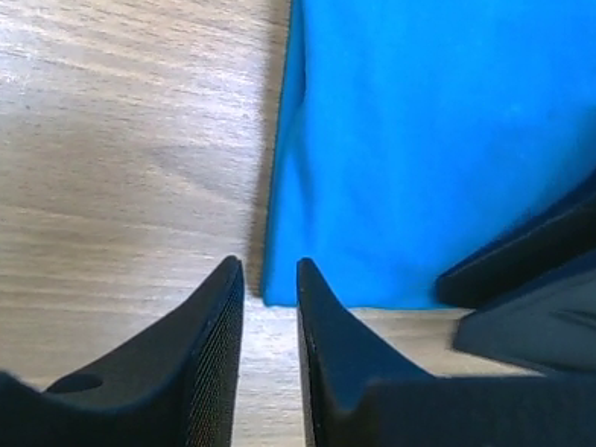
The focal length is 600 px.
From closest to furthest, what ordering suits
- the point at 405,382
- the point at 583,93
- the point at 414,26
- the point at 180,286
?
the point at 405,382, the point at 180,286, the point at 414,26, the point at 583,93

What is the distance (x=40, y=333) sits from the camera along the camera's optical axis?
0.642 ft

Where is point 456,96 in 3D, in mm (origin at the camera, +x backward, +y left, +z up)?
(-250, -67, 54)

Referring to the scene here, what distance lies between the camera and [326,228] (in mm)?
235

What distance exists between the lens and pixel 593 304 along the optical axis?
0.203 m

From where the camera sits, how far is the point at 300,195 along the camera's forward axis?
8.95 inches

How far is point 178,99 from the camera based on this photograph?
20.2 centimetres

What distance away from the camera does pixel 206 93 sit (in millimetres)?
206

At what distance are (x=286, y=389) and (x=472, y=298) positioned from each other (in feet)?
0.275

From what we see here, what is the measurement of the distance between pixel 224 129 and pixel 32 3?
0.073m

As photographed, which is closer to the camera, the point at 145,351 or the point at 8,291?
the point at 145,351

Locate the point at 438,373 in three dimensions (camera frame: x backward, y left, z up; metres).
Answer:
(-0.272, -0.064, -0.067)

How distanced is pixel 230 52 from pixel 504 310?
132 mm

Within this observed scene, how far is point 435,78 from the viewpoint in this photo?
244 mm

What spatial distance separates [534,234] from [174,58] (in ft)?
0.499

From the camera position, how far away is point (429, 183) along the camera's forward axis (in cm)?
25.2

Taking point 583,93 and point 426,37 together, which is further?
point 583,93

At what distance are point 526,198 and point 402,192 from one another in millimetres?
67

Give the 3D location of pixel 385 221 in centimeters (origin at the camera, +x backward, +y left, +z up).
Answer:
(-24.6, -3.6, 0.1)

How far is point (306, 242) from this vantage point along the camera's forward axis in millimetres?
232

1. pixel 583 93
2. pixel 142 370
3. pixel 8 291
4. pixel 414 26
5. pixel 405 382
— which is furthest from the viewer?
pixel 583 93

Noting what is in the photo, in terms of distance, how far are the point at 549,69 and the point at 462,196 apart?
7.2 cm

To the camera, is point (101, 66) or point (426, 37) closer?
point (101, 66)
